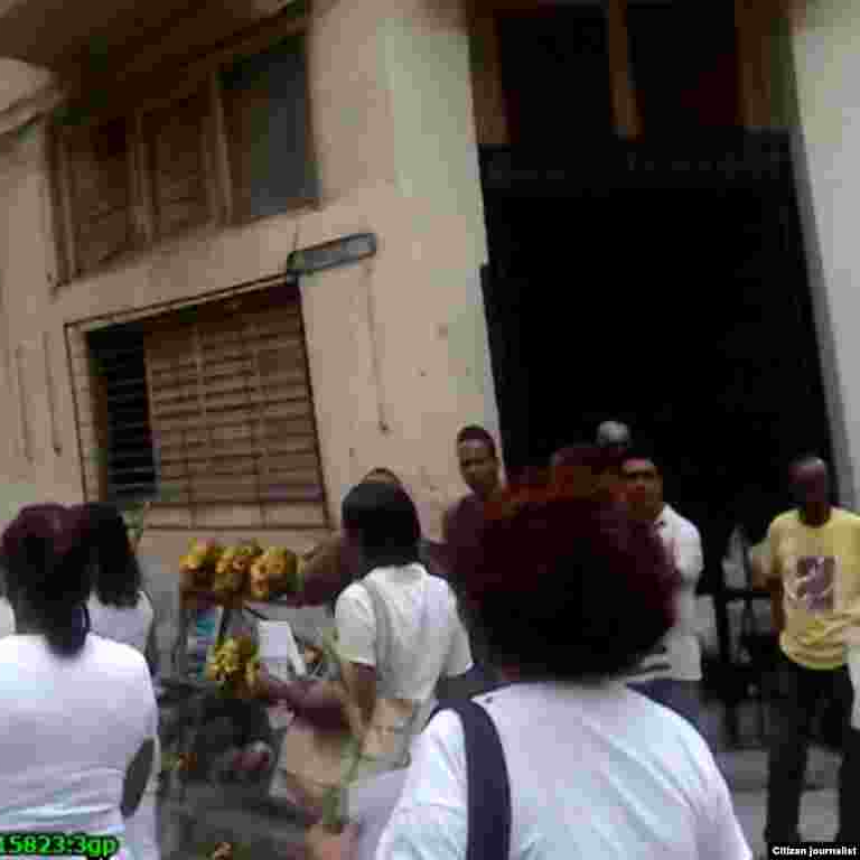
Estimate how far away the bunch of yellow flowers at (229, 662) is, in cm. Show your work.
Endpoints: (235, 635), (235, 697)
Real size ≈ 25.6 cm
Apparent size = 697 - 635 = 62 px
Focal length ≈ 1220 px
Depth = focal length · real size / apparent size = 1220 · 25.6 / 62 = 503.7 cm
